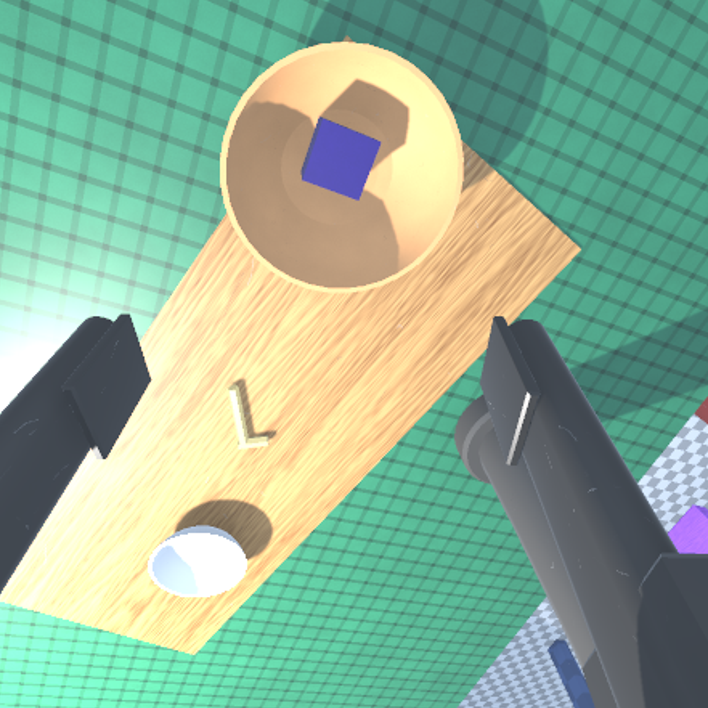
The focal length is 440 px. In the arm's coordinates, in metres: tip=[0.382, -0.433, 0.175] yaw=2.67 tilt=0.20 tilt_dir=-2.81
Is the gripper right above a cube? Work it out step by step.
Cube: pixel (339, 159)
Spot straight below the gripper: (298, 192)
Gap right in the image ≈ 0.021 m
Gap up in the image ≈ 0.022 m
Image right, in the arm's axes = (cos(yaw), sin(yaw)) = (cos(2.67), sin(2.67)) = (-0.891, 0.454)
Image up, in the arm's axes = (-sin(yaw), cos(yaw)) = (-0.454, -0.891)
Move = gap right * image right + gap up * image up = 0.021 * (-0.891, 0.454) + 0.022 * (-0.454, -0.891) = (-0.029, -0.010) m
New position = tip + move = (0.382, -0.433) + (-0.029, -0.010) = (0.353, -0.443) m
Distance to move = sqrt((-0.029)^2 + (-0.010)^2) = 0.031 m
Lined up (within 0.02 m)? 0.031 >= 0.02, so no
